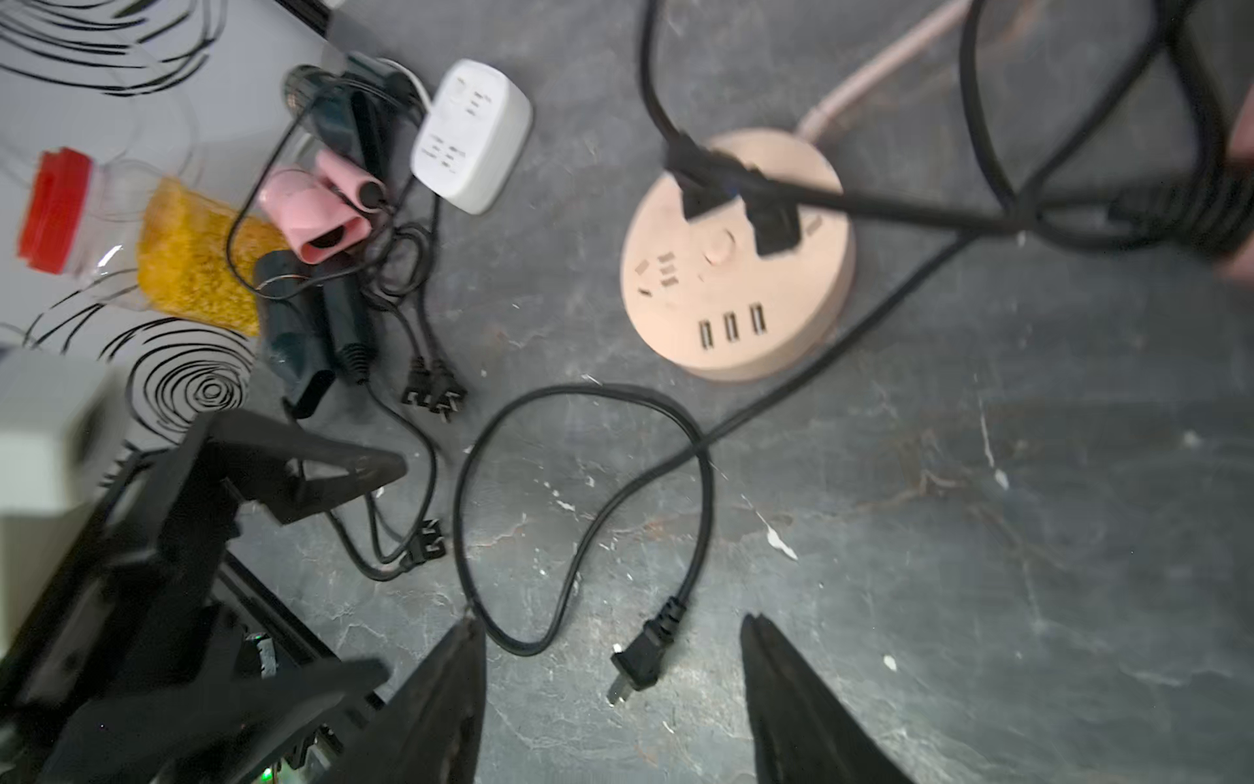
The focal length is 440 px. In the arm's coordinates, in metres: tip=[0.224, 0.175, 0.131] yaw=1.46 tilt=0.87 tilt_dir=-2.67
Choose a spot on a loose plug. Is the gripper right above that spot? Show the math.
Loose plug: at (637, 663)
Spot straight below the gripper: (769, 567)
Error right in the image ≈ -0.058 m
Error up in the image ≈ -0.042 m
Image right, in the arm's axes = (cos(yaw), sin(yaw)) = (cos(1.46), sin(1.46)) = (0.111, 0.994)
Image up, in the arm's axes = (-sin(yaw), cos(yaw)) = (-0.994, 0.111)
Move = error right × image right + error up × image up = -0.058 × (0.111, 0.994) + (-0.042) × (-0.994, 0.111) = (0.035, -0.062) m
Target = tip + move = (0.224, 0.175) + (0.035, -0.062) = (0.259, 0.113) m
Distance to move = √(0.035² + (-0.062)²) = 0.071 m
Lined up (within 0.02 m)? 0.071 ≥ 0.02, so no
